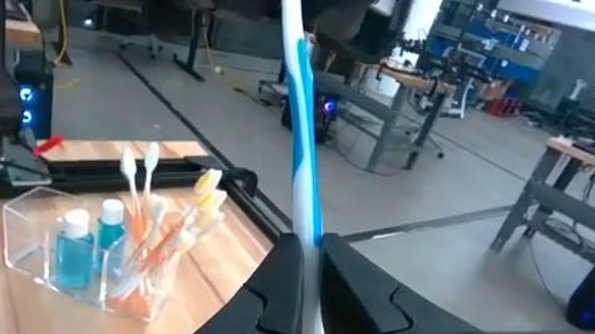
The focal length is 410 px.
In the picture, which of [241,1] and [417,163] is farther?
[417,163]

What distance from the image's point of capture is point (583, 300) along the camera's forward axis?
2.280 metres

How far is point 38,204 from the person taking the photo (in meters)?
0.549

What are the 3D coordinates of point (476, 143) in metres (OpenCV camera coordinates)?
(2.266, -0.292, 5.316)

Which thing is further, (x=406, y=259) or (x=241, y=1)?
(x=406, y=259)

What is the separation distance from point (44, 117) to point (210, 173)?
6.473ft

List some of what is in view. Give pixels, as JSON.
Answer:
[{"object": "white-blue toothbrush", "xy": [299, 152]}]

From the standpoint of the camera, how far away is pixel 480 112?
6.482 meters

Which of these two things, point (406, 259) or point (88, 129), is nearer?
point (406, 259)

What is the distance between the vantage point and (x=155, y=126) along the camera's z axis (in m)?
3.065

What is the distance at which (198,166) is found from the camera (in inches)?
29.65

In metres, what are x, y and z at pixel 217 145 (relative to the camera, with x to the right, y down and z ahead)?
(-0.613, -0.167, 3.119)

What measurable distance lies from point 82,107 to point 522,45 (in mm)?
5593

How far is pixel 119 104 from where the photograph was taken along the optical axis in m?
3.259

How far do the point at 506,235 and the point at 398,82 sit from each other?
1.420 meters

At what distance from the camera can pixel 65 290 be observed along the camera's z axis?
42.7 centimetres

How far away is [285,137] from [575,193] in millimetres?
2315

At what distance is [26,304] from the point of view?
40.0cm
